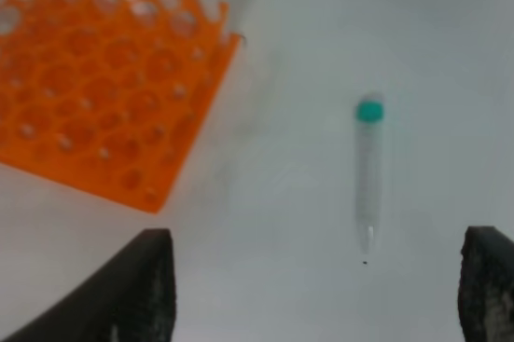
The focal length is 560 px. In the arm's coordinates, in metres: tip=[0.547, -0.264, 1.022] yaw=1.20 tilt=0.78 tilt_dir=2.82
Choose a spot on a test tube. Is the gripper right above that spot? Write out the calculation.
Test tube: at (368, 168)
Where the gripper would land: (322, 329)
Error right in the picture ≈ 0.039 m
Error up in the picture ≈ 0.116 m
Picture right, in the arm's axes = (cos(yaw), sin(yaw)) = (cos(1.20), sin(1.20)) = (0.362, 0.932)
Picture up, in the arm's axes = (-sin(yaw), cos(yaw)) = (-0.932, 0.362)
Move = error right * picture right + error up * picture up = 0.039 * (0.362, 0.932) + 0.116 * (-0.932, 0.362) = (-0.094, 0.078) m
Goal = tip + move = (0.547, -0.264) + (-0.094, 0.078) = (0.453, -0.186) m
Distance to move = sqrt((-0.094)^2 + 0.078^2) = 0.122 m
Lined up (within 0.02 m)? 0.122 >= 0.02, so no
